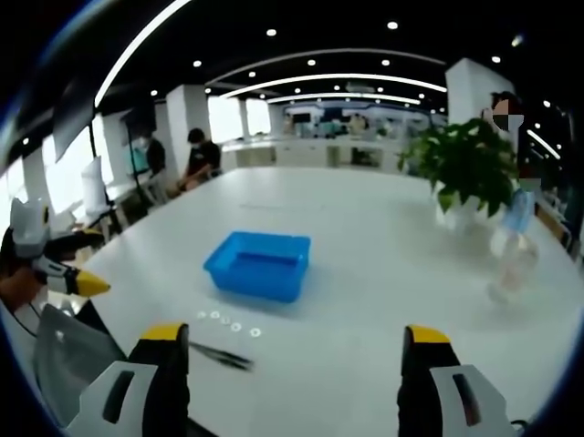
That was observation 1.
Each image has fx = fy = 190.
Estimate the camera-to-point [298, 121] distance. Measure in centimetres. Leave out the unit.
452.8
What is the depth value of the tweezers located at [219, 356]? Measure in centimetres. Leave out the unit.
21.4
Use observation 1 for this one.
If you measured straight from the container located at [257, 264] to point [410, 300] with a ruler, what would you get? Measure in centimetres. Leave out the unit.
29.5
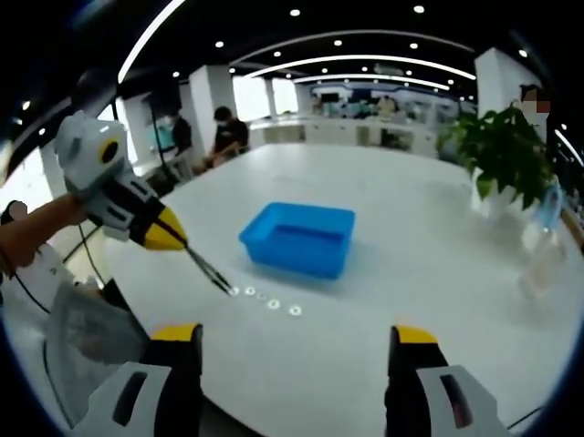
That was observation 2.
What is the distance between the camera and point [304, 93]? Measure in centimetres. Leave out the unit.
481.9
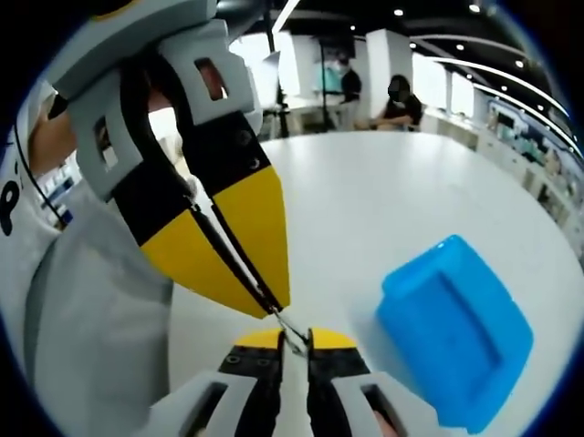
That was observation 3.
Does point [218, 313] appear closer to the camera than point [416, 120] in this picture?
Yes
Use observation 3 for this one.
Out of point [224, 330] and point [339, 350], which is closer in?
point [339, 350]
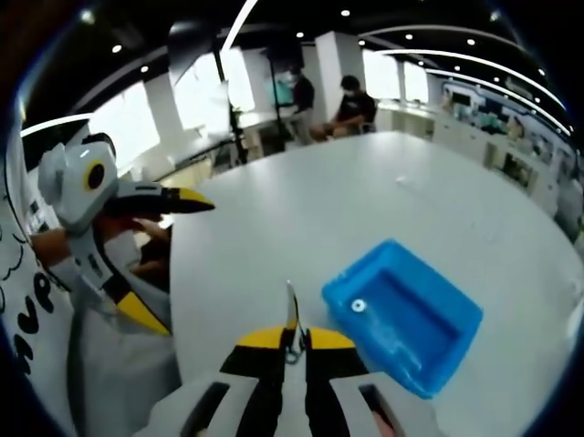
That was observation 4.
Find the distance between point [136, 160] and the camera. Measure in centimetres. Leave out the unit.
271.9
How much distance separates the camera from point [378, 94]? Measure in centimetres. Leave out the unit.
325.6
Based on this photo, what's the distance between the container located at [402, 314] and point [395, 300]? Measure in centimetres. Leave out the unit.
2.2
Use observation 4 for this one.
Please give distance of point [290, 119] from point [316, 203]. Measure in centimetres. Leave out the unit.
179.3
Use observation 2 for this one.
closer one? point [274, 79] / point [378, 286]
point [378, 286]
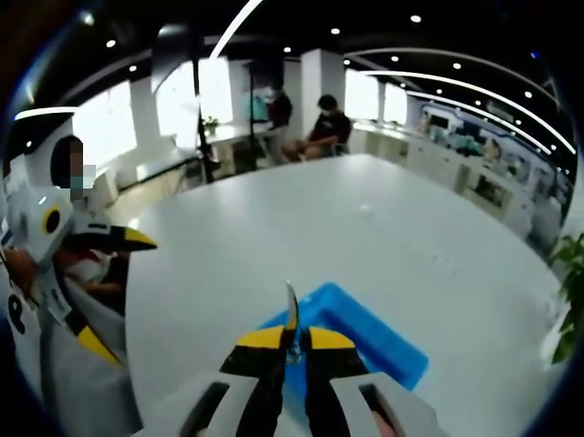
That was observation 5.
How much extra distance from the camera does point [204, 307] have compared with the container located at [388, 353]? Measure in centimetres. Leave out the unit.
8.2
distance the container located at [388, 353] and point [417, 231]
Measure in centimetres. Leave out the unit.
33.9
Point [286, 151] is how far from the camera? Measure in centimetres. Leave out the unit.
206.1
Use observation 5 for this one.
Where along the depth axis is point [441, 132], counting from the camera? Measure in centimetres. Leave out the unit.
307.9
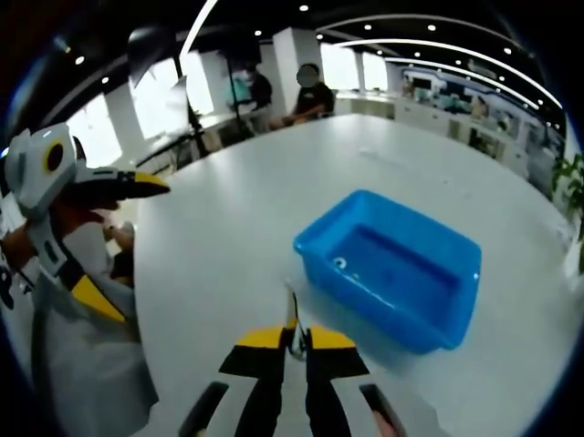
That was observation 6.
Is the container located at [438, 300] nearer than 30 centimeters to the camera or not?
Yes
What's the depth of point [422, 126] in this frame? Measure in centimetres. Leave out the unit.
169.8
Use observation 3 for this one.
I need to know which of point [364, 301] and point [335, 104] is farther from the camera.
point [335, 104]
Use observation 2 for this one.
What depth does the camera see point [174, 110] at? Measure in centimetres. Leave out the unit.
125.3
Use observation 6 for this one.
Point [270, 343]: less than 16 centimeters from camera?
Yes
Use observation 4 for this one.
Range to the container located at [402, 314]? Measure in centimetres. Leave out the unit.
20.7
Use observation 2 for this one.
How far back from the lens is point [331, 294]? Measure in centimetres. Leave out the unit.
26.2
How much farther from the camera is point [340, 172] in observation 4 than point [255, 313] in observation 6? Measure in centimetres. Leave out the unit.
34.5
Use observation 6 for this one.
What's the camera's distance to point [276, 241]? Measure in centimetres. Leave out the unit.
25.9
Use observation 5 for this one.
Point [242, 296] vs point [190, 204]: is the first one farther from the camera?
No
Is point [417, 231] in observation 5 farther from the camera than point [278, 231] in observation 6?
Yes
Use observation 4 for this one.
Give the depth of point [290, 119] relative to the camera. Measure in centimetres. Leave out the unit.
180.9
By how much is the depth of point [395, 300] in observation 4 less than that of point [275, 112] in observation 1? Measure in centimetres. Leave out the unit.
483.6
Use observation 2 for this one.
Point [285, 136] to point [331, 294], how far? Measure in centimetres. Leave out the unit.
340.1
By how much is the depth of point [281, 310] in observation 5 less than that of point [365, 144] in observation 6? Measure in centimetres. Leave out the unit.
24.1
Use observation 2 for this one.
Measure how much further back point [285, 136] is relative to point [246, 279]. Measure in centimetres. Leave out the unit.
283.8
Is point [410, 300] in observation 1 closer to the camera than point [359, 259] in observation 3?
No
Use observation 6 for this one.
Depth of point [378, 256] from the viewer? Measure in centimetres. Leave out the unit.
21.4
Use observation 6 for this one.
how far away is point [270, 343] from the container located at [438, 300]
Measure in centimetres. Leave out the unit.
18.4
